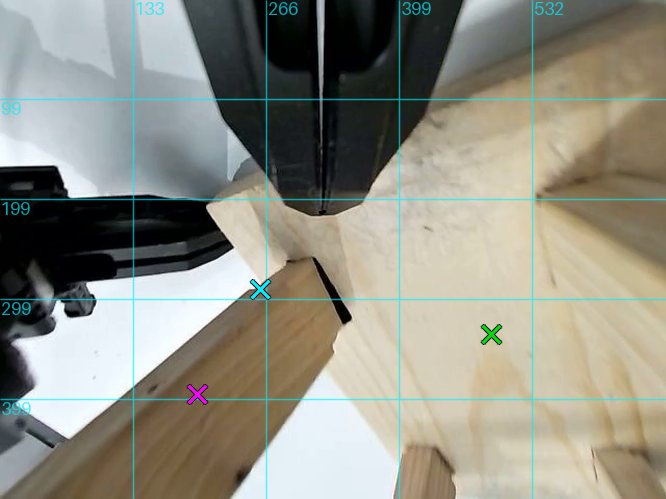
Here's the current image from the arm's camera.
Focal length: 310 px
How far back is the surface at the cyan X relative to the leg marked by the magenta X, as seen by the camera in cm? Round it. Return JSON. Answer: {"result_cm": 3}
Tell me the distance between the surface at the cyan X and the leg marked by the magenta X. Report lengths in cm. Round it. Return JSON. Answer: {"result_cm": 4}
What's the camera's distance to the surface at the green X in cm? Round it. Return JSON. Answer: {"result_cm": 12}
